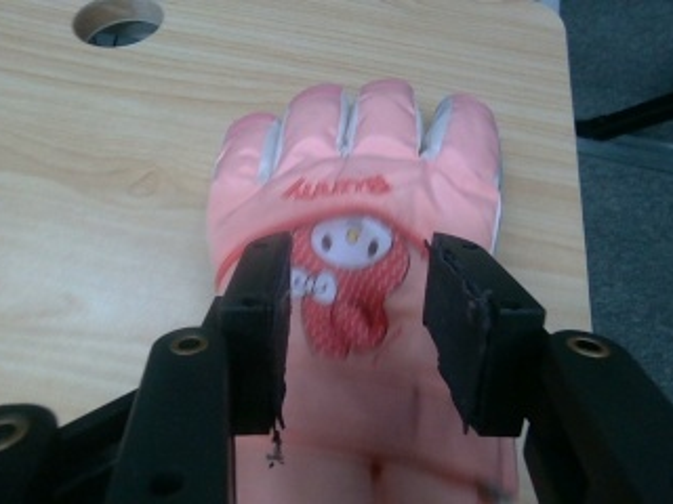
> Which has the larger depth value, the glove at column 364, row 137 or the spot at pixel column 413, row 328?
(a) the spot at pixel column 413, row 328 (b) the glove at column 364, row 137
(b)
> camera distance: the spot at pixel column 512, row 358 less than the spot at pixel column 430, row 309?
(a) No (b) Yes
(b)
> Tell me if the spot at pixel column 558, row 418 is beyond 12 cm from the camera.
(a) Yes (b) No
(b)
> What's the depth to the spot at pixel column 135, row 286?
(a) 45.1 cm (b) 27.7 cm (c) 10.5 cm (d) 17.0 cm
(d)
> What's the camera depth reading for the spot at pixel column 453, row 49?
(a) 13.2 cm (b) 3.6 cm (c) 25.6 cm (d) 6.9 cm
(c)
